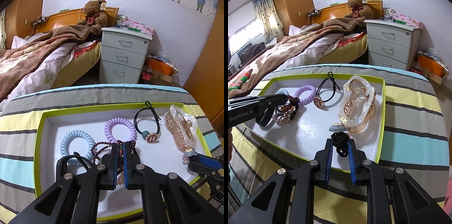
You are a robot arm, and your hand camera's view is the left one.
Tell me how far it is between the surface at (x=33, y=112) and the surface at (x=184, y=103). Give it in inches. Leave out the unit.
15.0

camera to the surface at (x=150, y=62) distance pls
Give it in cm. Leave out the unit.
94.4

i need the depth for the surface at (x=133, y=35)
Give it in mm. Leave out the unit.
637

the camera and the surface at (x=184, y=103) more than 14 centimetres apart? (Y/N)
Y

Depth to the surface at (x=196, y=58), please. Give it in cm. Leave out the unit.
85.9

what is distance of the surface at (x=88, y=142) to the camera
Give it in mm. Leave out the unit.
150

